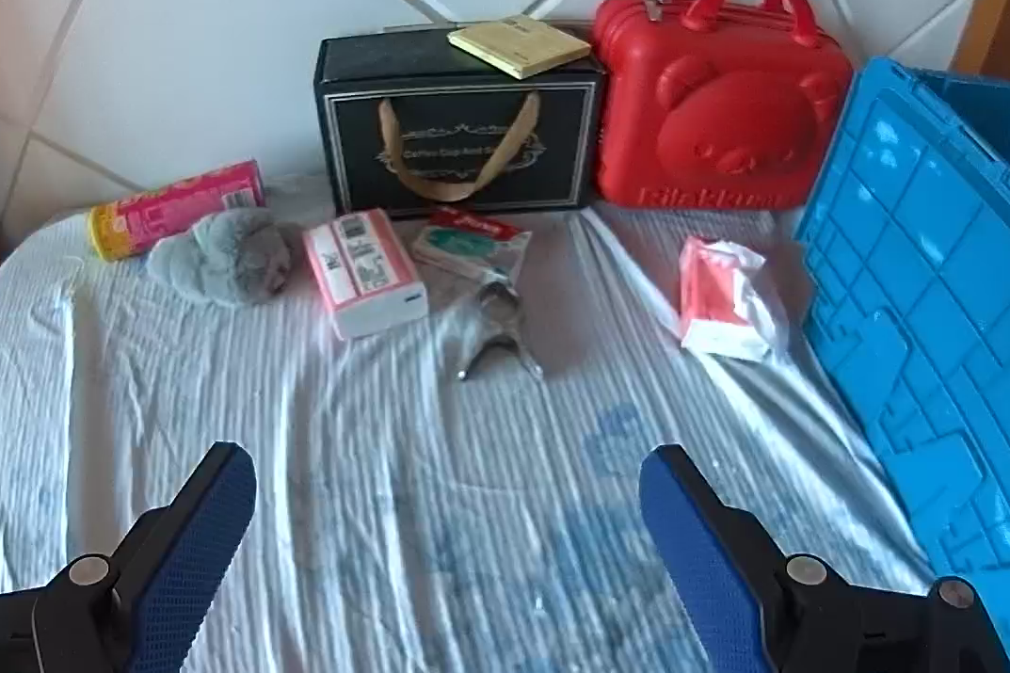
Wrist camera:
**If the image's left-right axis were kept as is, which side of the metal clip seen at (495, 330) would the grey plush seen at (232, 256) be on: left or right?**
left

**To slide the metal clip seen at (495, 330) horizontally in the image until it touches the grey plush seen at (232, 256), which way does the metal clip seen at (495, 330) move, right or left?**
left

